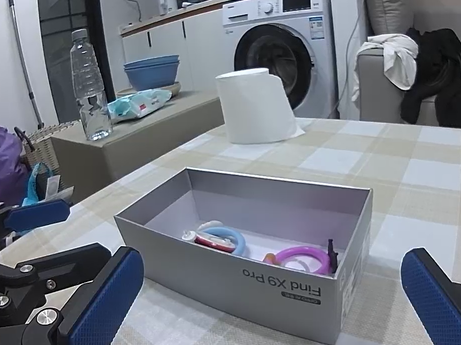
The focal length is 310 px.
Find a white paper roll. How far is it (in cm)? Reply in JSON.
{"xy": [258, 115], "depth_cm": 51.4}
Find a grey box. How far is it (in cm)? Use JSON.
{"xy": [277, 214], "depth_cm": 26.7}
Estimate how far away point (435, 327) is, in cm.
7.5
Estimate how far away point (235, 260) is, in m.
0.169
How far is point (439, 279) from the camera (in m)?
0.082
